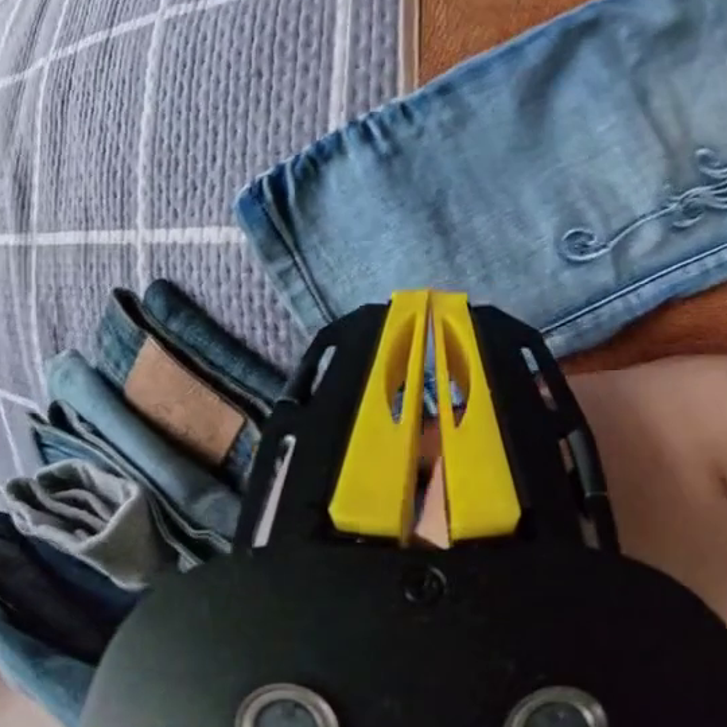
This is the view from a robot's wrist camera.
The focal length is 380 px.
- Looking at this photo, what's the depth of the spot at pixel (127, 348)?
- 30.3 cm.
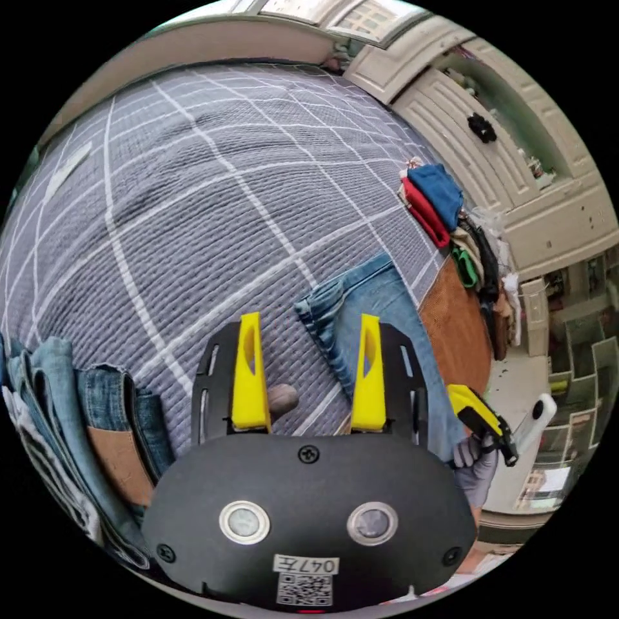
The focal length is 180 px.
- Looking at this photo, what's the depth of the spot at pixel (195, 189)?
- 21.6 cm.
